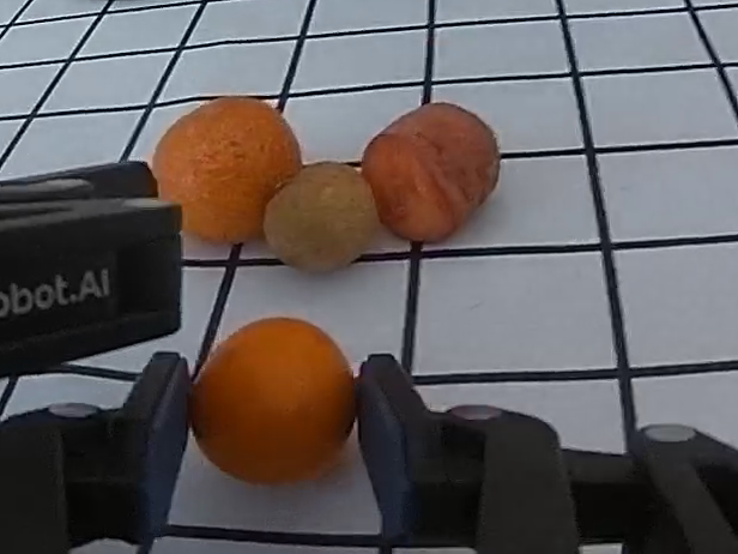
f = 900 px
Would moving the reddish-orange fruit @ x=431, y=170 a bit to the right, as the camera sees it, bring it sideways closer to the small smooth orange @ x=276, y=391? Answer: No
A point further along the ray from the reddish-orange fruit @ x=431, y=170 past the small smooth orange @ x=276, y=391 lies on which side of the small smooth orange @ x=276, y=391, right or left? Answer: Left
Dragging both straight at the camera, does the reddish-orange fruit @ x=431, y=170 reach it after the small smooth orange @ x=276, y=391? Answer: Yes
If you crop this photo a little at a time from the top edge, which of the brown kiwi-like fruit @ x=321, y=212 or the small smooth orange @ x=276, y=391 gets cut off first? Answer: The brown kiwi-like fruit
